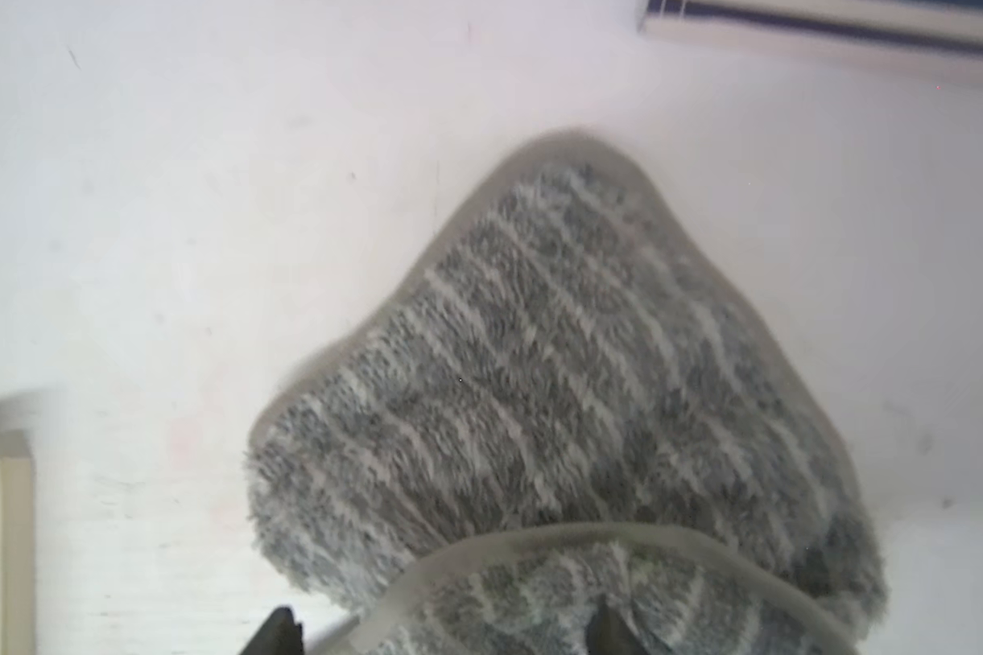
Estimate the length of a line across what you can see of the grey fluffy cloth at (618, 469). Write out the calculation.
Real size: about 15.5 cm
Edges: (254, 516), (840, 441)
Size in pixels = sqrt((840 - 254)^2 + (516 - 441)^2) = 591 px
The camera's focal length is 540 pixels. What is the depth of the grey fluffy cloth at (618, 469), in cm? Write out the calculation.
Distance = focal length * real size / size in pixels = 540 * 15.5 / 591 = 14.2 cm
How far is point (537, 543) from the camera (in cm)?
13.1
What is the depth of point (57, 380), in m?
0.185
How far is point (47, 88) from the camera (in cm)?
19.6
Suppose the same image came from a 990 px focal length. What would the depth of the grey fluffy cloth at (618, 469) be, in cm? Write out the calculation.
Distance = focal length * real size / size in pixels = 990 * 15.5 / 591 = 26.0 cm
